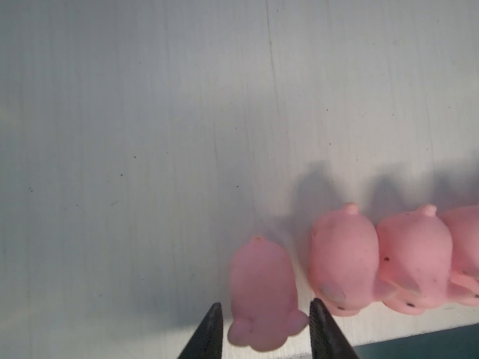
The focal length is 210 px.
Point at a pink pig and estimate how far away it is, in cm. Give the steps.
Position in the image: (270, 318)
Edge pixels: (230, 292), (297, 294)
Size in pixels = √((297 - 230)² + (294 - 292)²) = 67 px
Real size ≈ 2.7 cm
Depth = focal length · real size / size in pixels = 210 · 2.7 / 67 = 8.5 cm
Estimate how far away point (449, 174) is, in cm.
12.2
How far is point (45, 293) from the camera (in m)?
0.100
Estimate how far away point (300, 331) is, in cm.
8.6
